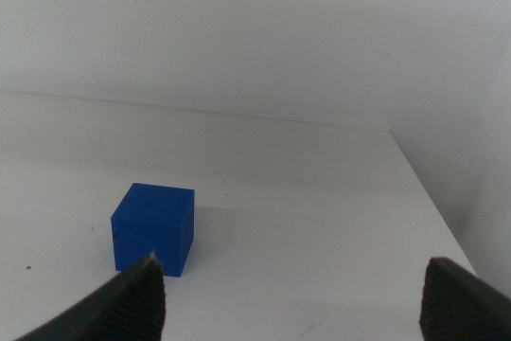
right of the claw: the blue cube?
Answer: no
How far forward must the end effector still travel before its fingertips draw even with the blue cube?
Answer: 0.179 metres
